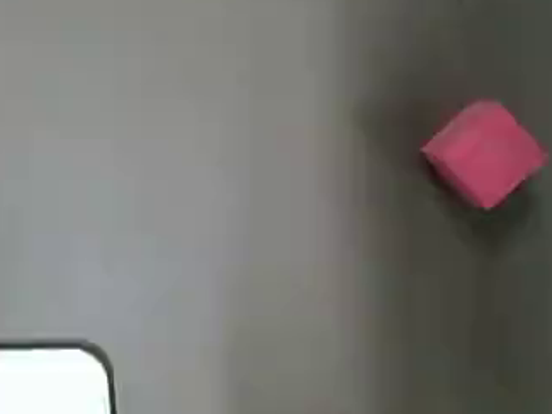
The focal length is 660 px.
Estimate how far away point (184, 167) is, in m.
0.597
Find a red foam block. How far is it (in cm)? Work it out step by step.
Pixel: (483, 153)
Edge pixels: (452, 119), (516, 187)
Size in the image = sqrt((516 - 452)^2 + (187 - 119)^2) = 93 px
True size ≈ 7.7 cm
Depth = focal length * true size / size in the image = 660 * 7.7 / 93 = 54.6 cm
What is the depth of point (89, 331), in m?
0.632
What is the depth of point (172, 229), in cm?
60.9
